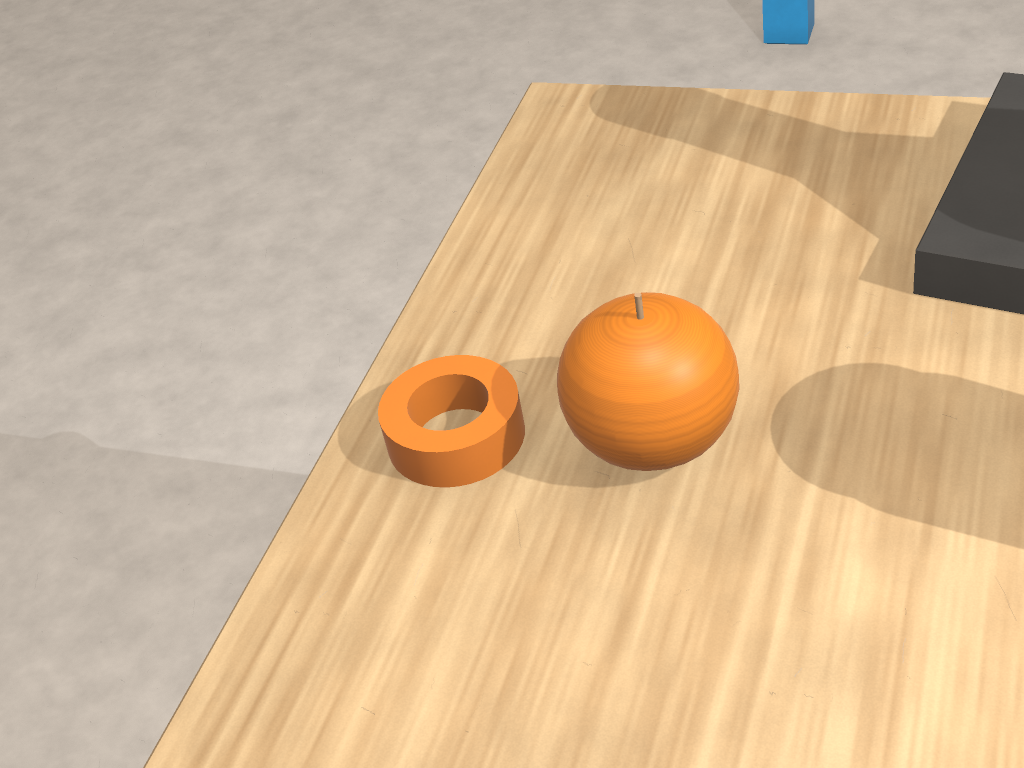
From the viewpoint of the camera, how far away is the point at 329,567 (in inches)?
20.27

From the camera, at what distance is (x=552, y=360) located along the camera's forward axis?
0.58 metres

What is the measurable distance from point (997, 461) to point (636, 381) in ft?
0.45

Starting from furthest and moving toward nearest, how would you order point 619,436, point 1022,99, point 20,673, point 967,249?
point 20,673, point 1022,99, point 967,249, point 619,436

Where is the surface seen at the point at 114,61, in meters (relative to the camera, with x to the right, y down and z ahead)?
(-0.770, -0.625, 2.728)

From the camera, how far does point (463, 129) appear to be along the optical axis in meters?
2.35

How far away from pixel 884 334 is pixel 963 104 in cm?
17.5

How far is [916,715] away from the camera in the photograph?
1.422 ft

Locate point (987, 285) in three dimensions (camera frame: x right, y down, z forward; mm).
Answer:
(189, -39, 559)

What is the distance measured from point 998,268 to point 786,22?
1.93 meters

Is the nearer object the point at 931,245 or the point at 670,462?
the point at 670,462

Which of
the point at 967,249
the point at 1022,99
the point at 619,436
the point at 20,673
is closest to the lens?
the point at 619,436

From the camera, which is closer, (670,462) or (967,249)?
(670,462)

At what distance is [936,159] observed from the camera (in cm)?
64.8

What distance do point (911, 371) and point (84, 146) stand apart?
219.3cm

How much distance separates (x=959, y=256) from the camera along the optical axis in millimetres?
557

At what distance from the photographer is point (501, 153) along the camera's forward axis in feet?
2.32

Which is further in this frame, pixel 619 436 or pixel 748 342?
pixel 748 342

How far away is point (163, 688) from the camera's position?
1.56 m

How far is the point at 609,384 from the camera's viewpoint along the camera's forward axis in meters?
0.49

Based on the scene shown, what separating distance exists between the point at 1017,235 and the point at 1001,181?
0.04 m

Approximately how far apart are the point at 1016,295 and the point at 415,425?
0.24 meters

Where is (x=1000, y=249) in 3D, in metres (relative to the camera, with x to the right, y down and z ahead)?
(0.193, -0.053, 0.556)
